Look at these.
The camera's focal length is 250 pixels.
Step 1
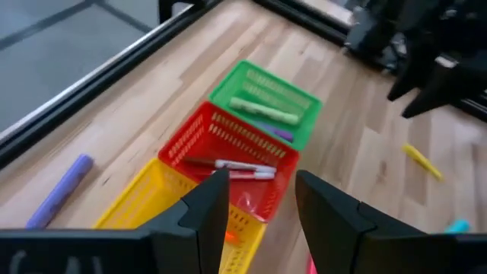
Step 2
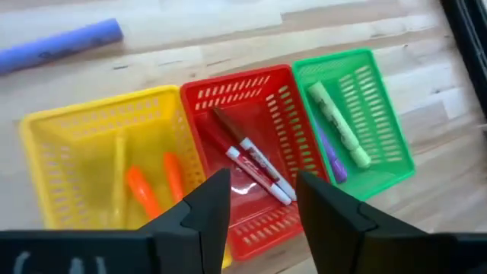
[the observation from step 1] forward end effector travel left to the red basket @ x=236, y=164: 0.222 meters
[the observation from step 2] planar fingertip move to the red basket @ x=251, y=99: Left: 0.004 meters / up: 0.002 meters
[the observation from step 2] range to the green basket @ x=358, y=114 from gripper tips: 0.246 meters
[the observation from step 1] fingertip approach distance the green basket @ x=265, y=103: 0.334 meters
